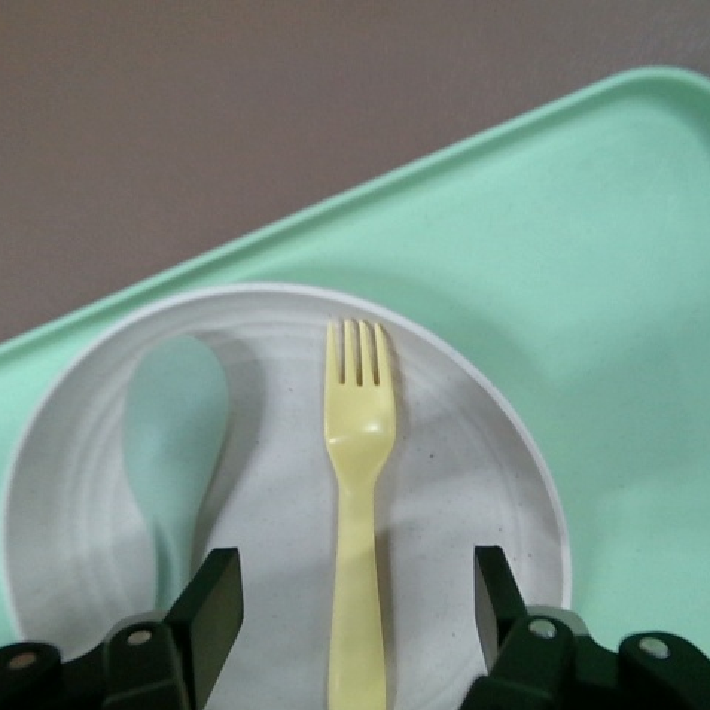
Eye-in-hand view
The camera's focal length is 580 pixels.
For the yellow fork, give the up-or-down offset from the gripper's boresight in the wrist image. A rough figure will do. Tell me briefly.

I'd say 13 millimeters up.

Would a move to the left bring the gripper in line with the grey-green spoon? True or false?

True.

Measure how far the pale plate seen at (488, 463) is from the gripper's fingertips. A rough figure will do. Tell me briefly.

62 millimeters.

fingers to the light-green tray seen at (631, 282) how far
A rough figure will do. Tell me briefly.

Something like 130 millimeters.

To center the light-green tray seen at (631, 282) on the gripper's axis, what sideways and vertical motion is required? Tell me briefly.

You'd move 92 millimeters right and 82 millimeters up.

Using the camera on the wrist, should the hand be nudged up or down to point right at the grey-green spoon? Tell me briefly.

Shift up.

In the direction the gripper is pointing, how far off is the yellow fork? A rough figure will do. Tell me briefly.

Roughly 42 millimeters ahead of the tips.

